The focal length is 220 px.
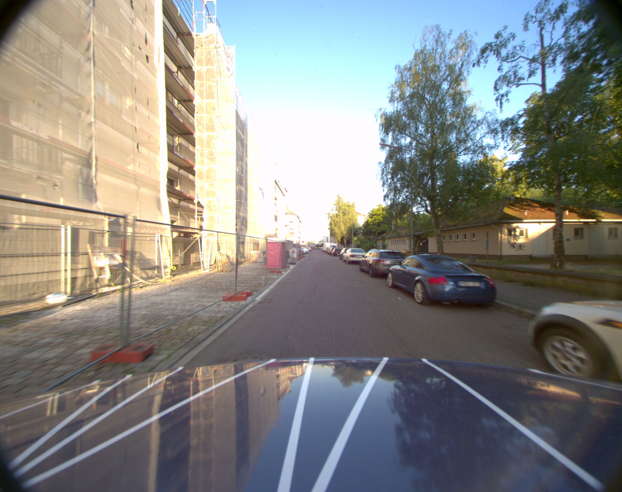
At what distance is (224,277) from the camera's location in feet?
39.2

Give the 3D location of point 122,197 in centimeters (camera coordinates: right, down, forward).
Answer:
(-857, -231, 988)

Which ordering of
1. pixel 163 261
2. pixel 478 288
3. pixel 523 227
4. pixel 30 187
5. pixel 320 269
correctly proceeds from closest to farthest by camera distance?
1. pixel 478 288
2. pixel 30 187
3. pixel 163 261
4. pixel 320 269
5. pixel 523 227

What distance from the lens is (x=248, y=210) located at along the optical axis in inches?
921

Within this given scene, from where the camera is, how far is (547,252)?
57.2 ft

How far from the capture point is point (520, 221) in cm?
1683

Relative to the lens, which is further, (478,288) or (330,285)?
(330,285)

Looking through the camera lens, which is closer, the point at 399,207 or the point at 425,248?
the point at 399,207

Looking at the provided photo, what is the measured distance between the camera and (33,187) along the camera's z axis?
6419 mm

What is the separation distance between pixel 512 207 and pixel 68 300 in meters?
28.5

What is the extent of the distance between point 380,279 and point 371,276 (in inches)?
23.6

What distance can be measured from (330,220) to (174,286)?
60.3m

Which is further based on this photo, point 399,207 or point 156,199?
point 399,207

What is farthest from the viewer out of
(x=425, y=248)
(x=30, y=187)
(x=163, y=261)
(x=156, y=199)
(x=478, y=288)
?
(x=425, y=248)

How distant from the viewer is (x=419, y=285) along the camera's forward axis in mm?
5828

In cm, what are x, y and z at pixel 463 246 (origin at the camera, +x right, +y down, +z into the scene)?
(1549, -19, 2233)

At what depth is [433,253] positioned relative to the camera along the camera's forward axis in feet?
92.8

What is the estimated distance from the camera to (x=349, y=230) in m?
61.0

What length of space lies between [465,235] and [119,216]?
27492 mm

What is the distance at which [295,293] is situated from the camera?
315 inches

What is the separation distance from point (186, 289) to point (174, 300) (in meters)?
1.70

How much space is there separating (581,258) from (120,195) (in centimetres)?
3099

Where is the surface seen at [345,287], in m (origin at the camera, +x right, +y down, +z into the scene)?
(1.35, 1.61, 8.92)
